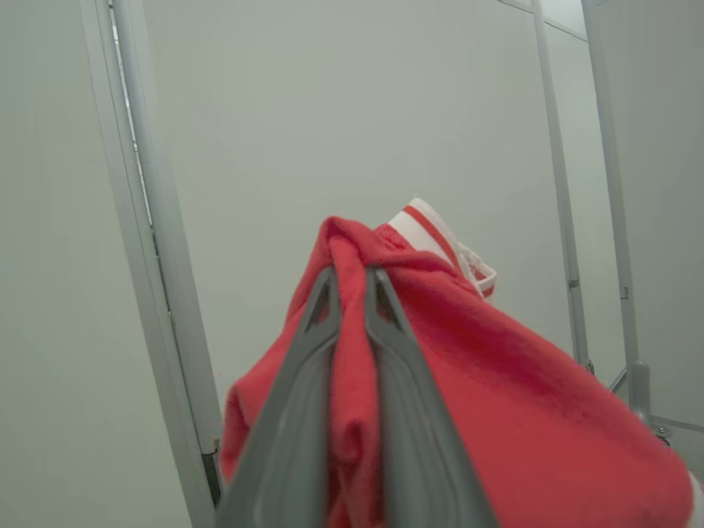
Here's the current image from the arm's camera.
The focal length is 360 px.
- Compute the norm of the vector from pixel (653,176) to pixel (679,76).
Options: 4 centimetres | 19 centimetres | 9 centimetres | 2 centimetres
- 19 centimetres
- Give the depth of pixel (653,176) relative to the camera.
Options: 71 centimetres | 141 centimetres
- 71 centimetres
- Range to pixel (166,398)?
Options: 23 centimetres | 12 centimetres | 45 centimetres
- 45 centimetres
